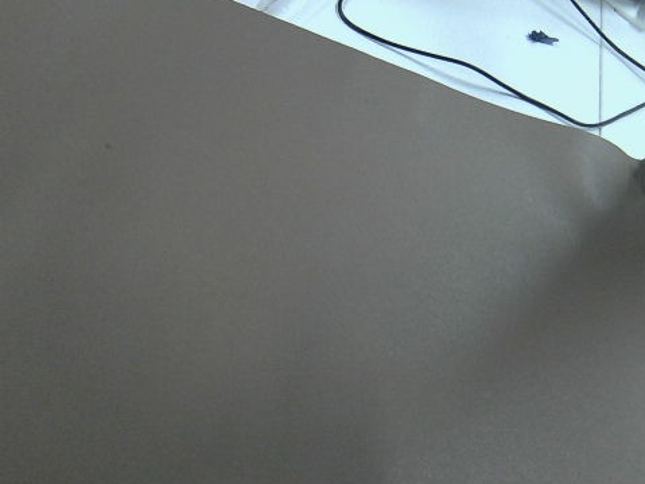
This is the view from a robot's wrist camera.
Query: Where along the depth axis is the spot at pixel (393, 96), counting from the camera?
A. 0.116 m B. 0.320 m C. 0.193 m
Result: B
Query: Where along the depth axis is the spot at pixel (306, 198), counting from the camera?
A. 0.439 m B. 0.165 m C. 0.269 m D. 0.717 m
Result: C
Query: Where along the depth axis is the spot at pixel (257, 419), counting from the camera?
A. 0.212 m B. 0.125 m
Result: A
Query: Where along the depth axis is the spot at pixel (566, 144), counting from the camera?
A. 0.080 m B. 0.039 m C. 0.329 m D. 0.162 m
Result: C
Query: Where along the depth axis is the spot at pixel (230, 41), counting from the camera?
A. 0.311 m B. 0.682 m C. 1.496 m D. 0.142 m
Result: A
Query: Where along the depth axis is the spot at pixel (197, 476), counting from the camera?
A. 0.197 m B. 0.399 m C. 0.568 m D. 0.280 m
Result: A
